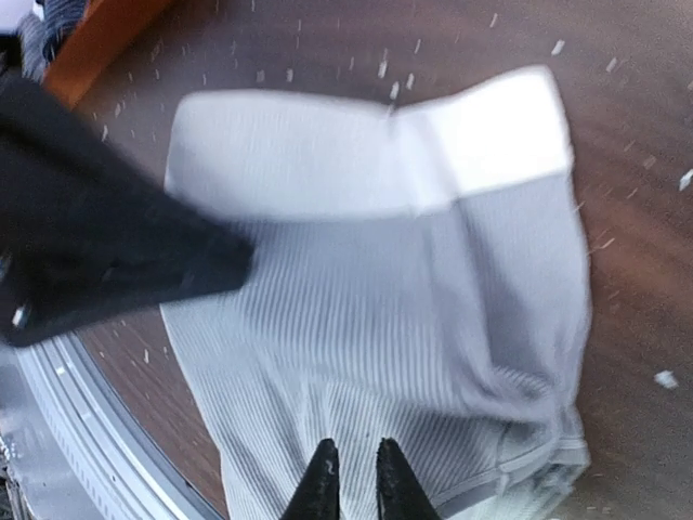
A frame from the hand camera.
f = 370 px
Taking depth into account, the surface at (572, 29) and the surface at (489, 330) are 0.119 meters apart.
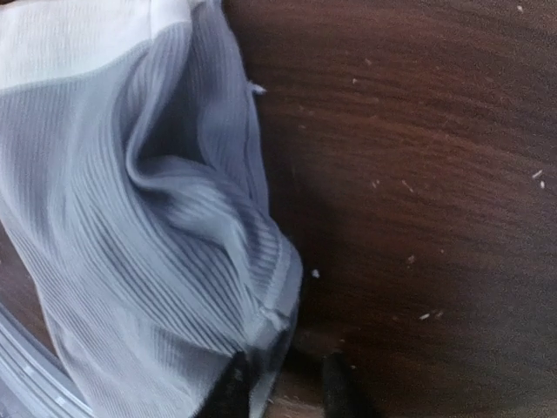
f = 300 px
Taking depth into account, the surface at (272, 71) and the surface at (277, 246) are 0.056 meters apart.
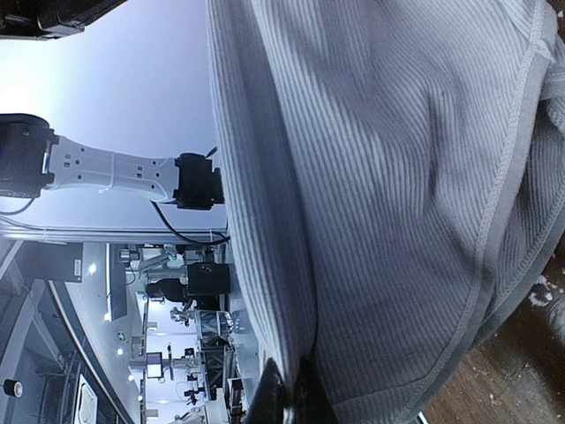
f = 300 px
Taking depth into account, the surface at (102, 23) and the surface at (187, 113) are 0.281 meters apart.
